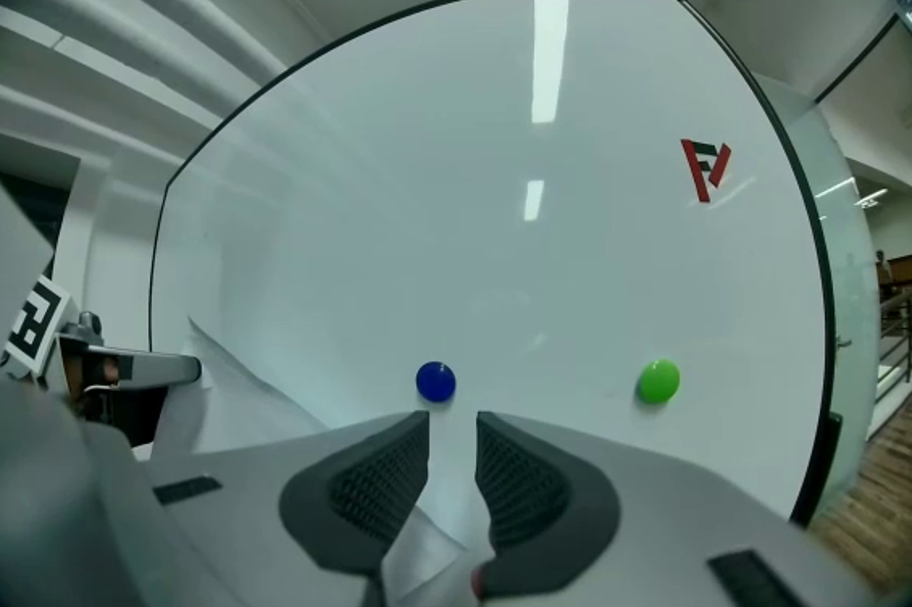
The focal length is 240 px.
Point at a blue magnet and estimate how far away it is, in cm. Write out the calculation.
Pixel: (435, 383)
Opposite edges: (415, 382), (456, 382)
Apparent span = 456 - 415 = 41 px
Actual span ≈ 2.9 cm
Distance from the camera = focal length × actual span / apparent span = 240 × 2.9 / 41 = 17.0 cm
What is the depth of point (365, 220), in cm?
19.8
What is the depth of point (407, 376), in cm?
17.4
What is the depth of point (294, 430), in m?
0.200
